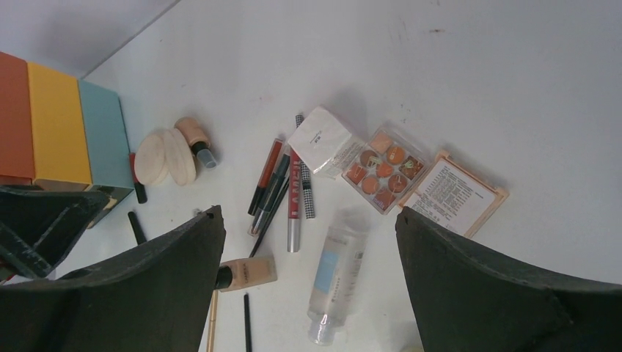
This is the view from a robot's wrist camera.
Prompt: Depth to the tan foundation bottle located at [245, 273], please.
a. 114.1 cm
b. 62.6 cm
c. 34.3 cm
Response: c. 34.3 cm

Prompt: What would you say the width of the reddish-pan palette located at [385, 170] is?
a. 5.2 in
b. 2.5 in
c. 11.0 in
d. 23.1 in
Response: b. 2.5 in

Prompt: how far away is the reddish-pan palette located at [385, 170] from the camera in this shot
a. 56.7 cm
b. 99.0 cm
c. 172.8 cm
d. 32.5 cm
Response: d. 32.5 cm

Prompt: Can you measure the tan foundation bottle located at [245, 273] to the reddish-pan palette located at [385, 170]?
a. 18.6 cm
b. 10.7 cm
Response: a. 18.6 cm

